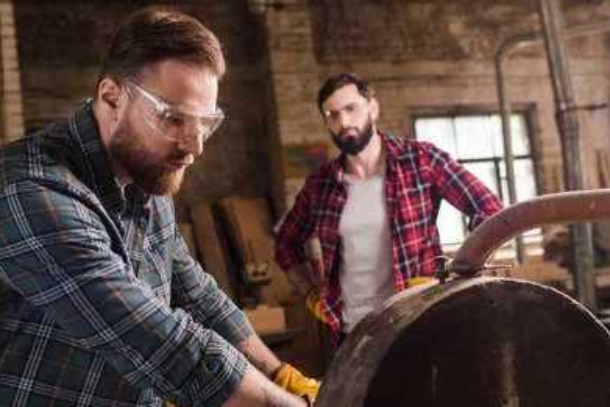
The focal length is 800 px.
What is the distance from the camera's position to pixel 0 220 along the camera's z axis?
154 centimetres

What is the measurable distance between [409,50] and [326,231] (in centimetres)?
595

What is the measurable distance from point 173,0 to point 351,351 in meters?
7.56

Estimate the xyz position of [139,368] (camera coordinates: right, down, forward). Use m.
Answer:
(-0.32, 0.32, 1.52)

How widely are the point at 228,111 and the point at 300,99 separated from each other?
0.82 metres

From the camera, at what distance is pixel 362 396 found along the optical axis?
4.50 feet

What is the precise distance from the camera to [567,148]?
6606mm

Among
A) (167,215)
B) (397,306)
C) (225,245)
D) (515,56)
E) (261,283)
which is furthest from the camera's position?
(515,56)

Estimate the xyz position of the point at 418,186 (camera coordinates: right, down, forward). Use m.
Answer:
(0.50, -0.08, 3.53)

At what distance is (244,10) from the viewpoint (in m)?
8.70

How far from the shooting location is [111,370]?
1702mm

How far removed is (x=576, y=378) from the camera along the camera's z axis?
4.99 feet

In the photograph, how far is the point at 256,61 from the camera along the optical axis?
860 centimetres

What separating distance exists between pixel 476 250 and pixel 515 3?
8824 millimetres

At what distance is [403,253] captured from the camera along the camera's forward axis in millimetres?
3426

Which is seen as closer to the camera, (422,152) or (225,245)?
(422,152)

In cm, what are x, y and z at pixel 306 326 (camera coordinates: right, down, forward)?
(1, 115, 738)

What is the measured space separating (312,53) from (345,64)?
0.64 m

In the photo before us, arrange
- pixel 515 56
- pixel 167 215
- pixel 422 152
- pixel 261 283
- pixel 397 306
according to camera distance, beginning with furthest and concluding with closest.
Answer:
pixel 515 56, pixel 261 283, pixel 422 152, pixel 167 215, pixel 397 306

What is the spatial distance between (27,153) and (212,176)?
6.76 metres

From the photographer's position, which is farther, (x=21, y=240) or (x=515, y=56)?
(x=515, y=56)

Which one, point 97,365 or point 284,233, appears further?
point 284,233

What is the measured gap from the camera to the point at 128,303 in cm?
150
